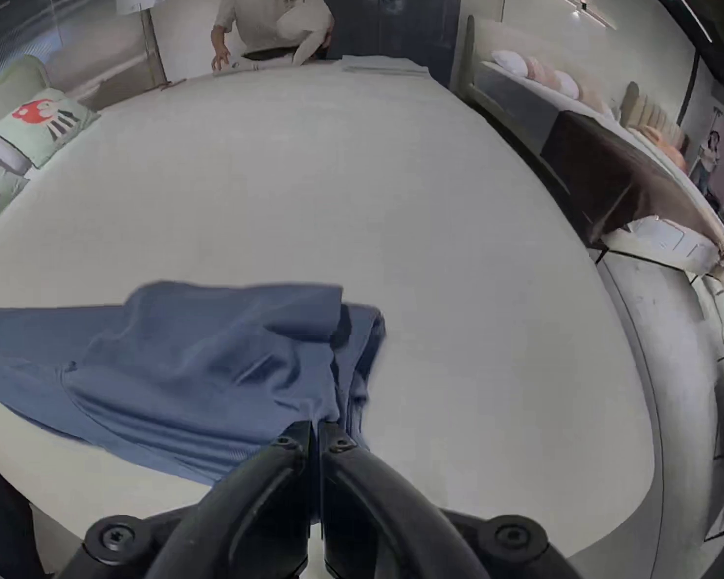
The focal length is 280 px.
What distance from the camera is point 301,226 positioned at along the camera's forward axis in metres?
0.274

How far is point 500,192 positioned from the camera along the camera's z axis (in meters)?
0.353

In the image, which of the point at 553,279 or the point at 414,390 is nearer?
the point at 414,390

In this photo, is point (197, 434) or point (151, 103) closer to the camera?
point (197, 434)

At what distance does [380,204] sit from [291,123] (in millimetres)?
274

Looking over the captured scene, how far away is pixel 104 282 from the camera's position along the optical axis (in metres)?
0.213

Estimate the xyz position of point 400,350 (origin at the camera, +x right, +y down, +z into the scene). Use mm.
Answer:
(30, 47, 211)

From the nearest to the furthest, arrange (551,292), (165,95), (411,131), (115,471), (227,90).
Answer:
(115,471), (551,292), (411,131), (227,90), (165,95)

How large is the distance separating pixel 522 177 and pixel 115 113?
140.3 cm

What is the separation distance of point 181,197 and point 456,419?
388 mm

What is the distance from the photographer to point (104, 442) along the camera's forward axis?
4.71 inches

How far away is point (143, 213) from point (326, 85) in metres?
0.584

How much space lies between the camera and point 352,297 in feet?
0.764

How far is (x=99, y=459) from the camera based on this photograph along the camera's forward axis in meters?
0.122

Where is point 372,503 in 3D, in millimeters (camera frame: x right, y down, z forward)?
(5, 56, 59)

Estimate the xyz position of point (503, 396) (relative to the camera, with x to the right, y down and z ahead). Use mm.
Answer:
(116, 83, 196)

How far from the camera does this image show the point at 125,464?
12.4 cm

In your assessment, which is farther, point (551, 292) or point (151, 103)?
point (151, 103)

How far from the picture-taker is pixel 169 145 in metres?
0.396

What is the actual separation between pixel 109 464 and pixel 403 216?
363 millimetres

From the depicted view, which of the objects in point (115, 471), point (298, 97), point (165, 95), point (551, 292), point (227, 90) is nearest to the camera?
point (115, 471)

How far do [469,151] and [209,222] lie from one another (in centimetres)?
41.1

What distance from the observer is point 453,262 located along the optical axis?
0.872 ft
